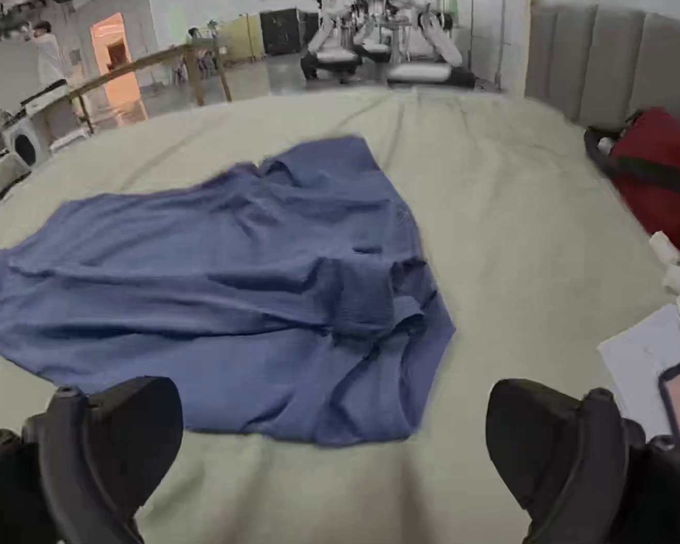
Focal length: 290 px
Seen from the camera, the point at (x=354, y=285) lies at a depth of 0.197 m.
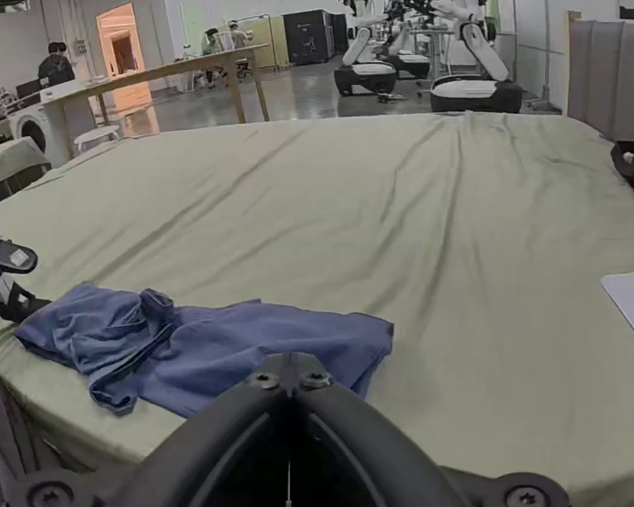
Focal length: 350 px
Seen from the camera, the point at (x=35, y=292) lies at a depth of 0.443 m.
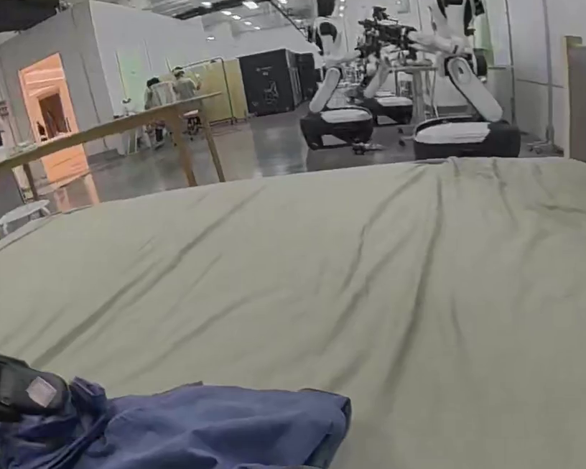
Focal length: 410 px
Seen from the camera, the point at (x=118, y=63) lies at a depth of 6.875 m.
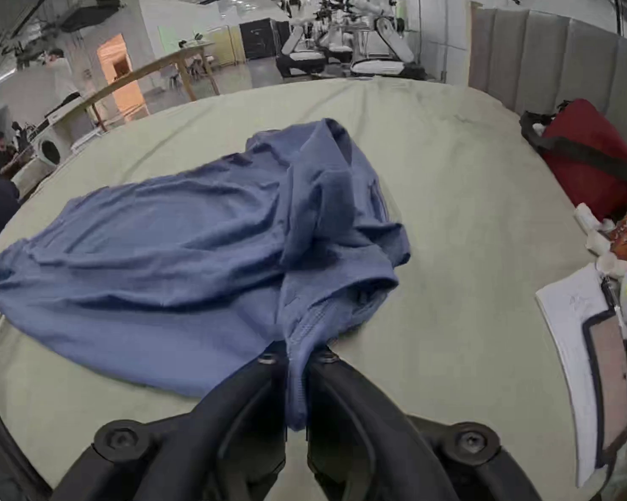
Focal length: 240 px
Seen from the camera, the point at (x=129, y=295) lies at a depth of 0.176 m.
